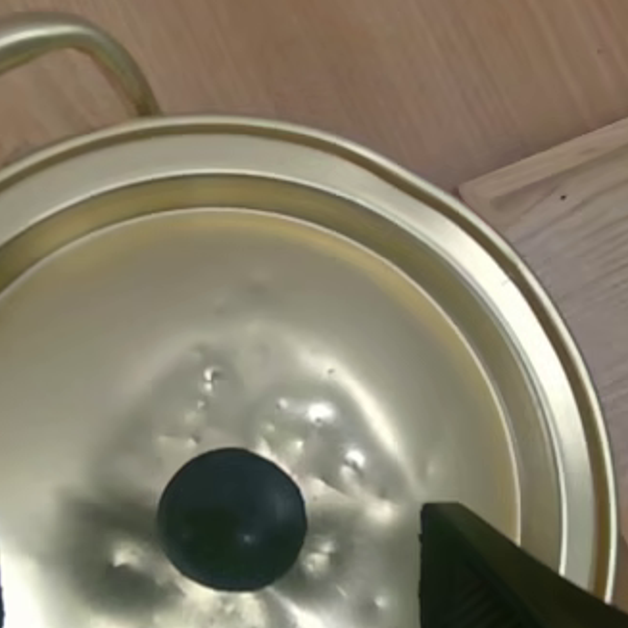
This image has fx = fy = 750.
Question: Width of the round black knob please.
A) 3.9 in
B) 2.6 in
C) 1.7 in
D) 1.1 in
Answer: D)

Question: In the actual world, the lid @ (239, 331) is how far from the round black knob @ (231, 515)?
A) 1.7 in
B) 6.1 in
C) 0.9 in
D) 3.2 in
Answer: A)

